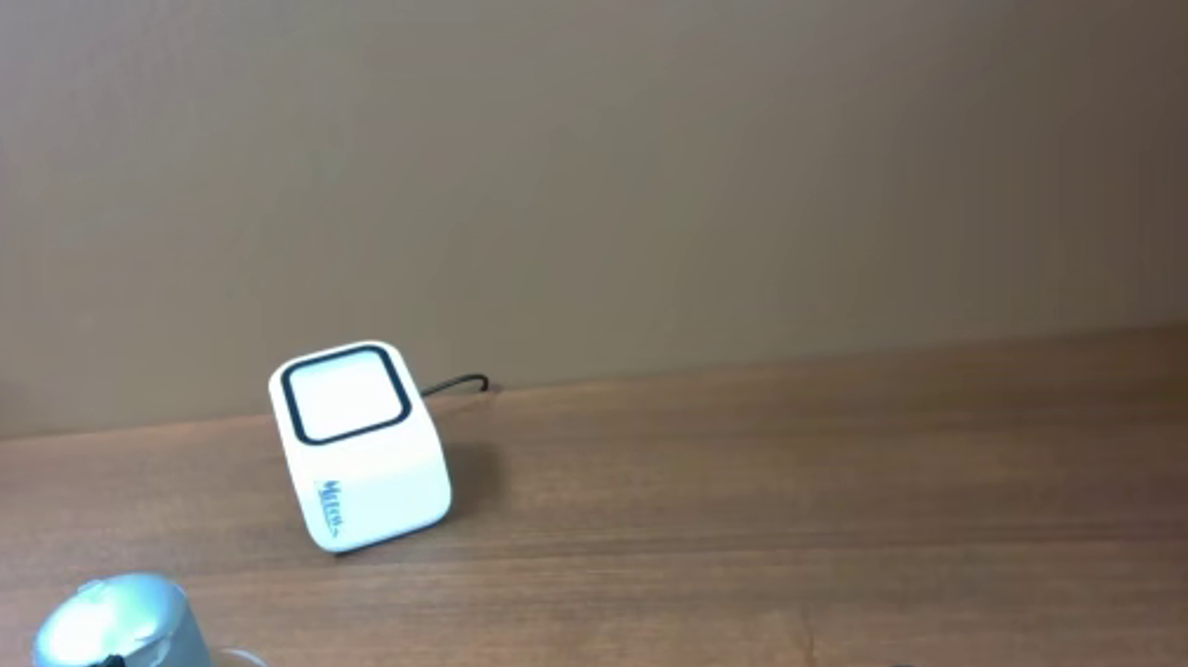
Which side of the image centre has room free of the white scanner, right or left? Right
Suppose two grippers wait at opposite side edges of the image. Which one, left or right, has the shorter reach to the silver cap near (126,616)? Left
In standard image coordinates, where y grows downward, which of the white scanner or the silver cap near (126,616) has the larger y value? The silver cap
